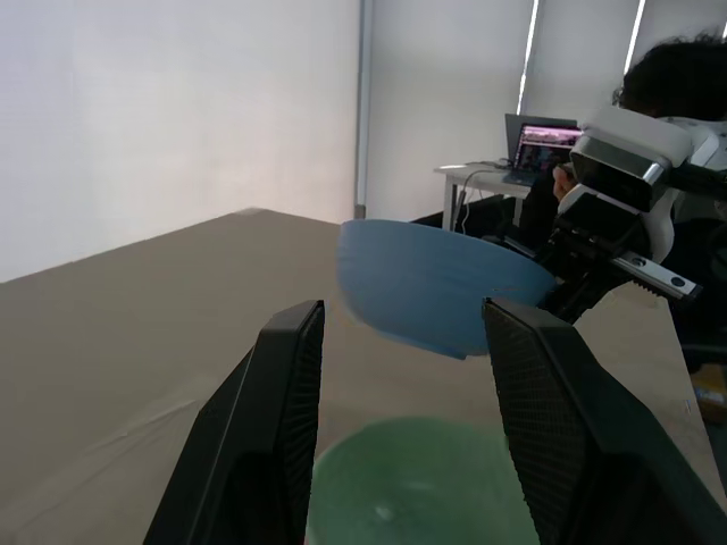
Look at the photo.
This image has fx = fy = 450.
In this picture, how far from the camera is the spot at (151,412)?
About 36 cm.
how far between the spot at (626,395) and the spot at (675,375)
About 46 cm.
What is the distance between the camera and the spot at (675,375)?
About 43 cm.
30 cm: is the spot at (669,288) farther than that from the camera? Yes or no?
No.
